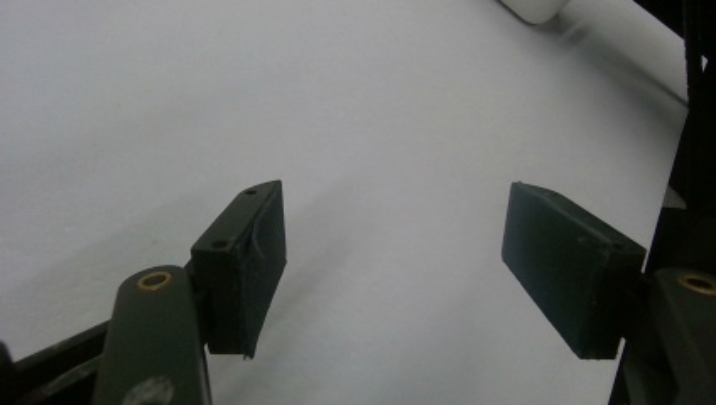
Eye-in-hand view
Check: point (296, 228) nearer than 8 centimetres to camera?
No
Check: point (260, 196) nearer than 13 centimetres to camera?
Yes
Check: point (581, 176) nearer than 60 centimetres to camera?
Yes
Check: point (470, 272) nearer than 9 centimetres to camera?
No
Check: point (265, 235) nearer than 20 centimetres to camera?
Yes
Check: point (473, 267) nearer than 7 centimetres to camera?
No
